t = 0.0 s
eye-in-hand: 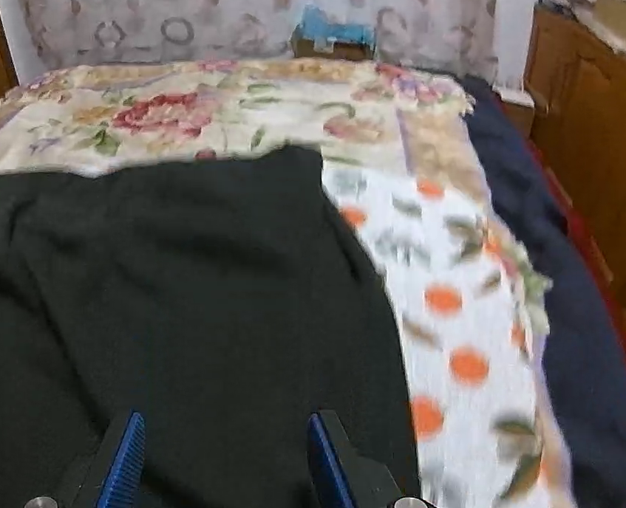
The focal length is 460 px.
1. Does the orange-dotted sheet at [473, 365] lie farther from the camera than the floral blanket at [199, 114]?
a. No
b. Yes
a. No
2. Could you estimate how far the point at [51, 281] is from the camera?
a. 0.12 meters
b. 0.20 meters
b. 0.20 meters
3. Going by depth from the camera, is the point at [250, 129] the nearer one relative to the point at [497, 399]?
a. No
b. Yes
a. No
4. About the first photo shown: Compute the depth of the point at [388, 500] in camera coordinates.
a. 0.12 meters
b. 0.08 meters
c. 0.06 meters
b. 0.08 meters
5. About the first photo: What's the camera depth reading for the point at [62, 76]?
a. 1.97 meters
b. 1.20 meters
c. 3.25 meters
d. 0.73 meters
b. 1.20 meters
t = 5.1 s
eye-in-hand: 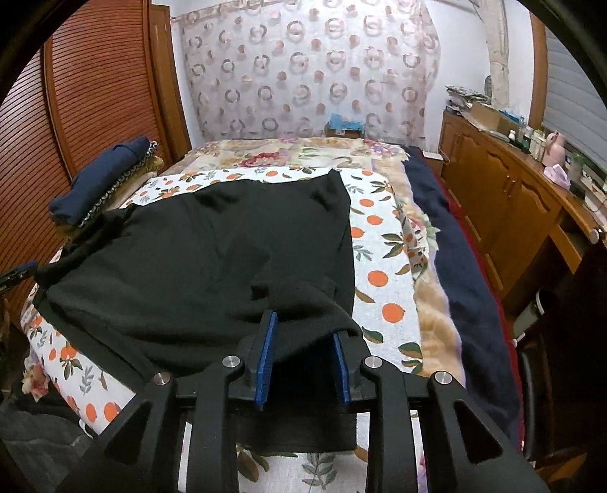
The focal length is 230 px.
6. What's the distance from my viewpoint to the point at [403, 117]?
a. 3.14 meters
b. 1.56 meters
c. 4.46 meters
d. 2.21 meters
b. 1.56 meters
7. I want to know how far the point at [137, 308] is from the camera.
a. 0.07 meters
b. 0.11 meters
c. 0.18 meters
c. 0.18 meters
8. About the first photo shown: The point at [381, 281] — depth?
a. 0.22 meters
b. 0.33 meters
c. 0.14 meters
a. 0.22 meters
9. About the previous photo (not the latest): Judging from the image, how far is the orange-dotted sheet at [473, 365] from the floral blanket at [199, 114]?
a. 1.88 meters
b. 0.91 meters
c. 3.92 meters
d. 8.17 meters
b. 0.91 meters
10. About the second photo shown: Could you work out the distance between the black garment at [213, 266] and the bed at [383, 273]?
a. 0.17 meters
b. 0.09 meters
a. 0.17 meters
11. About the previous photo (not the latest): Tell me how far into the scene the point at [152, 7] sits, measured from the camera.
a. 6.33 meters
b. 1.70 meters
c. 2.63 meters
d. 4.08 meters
b. 1.70 meters
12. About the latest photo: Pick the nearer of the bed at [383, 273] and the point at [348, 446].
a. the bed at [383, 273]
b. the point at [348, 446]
b. the point at [348, 446]
